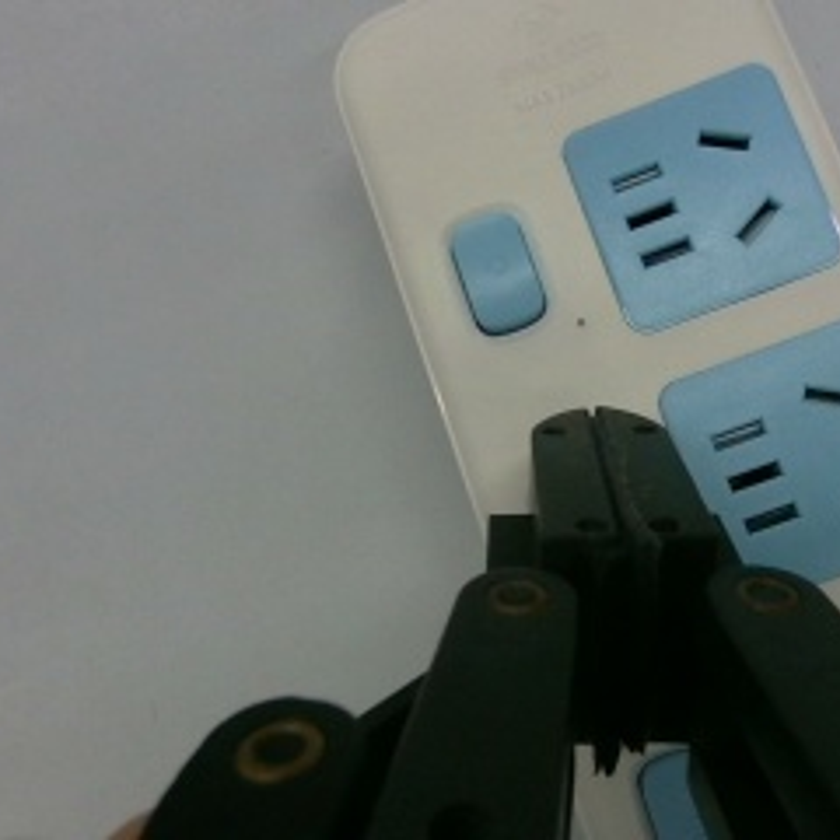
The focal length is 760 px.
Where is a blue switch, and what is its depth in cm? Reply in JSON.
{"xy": [495, 271], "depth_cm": 11.6}
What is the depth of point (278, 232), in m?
0.155
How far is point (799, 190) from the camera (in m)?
0.113
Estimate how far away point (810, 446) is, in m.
0.109
